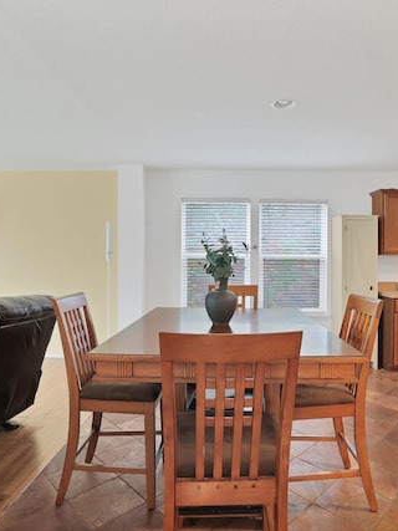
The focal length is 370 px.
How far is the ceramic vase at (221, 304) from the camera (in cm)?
211.7
